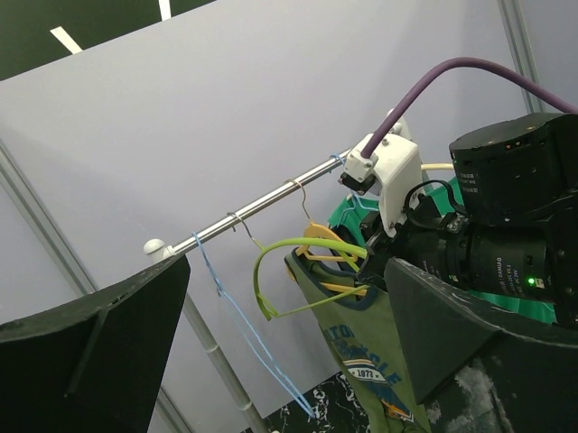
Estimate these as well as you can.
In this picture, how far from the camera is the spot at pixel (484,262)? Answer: 9.4 inches
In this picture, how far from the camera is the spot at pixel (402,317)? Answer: 5.1 inches
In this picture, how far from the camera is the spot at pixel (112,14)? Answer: 29.4 inches
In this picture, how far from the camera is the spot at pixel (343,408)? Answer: 32.1 inches
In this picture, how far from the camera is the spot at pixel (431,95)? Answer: 35.0 inches
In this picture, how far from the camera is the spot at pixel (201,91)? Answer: 29.6 inches
